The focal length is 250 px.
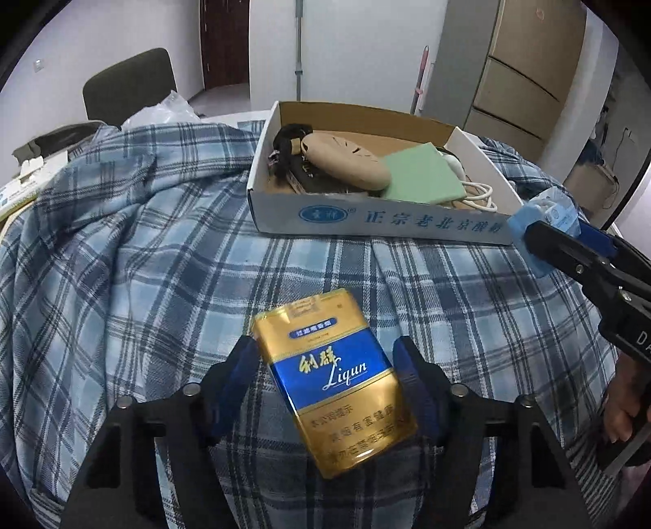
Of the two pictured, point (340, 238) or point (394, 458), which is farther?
point (340, 238)

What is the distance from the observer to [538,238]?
0.313ft

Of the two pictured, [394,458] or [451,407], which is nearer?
[451,407]

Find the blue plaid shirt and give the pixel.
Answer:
[122, 264]

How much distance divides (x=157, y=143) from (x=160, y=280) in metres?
0.158

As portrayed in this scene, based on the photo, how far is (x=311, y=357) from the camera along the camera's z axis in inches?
4.32

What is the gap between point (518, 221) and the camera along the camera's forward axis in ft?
0.348

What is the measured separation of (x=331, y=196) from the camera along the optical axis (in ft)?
0.483

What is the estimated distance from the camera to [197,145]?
20.5 centimetres

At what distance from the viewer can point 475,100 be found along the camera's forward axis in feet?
2.217

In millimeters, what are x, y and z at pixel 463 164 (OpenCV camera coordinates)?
(177, -140, 261)

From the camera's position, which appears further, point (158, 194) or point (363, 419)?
point (158, 194)

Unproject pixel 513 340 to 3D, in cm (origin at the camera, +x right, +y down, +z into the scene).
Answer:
(14.0, 4.9, 14.2)

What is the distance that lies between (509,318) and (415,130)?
0.255 meters

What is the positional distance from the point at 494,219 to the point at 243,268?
0.196 metres

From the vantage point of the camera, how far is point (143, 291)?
12.3 centimetres

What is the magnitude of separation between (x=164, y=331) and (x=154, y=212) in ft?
0.393

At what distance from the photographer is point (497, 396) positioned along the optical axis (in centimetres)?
11.9
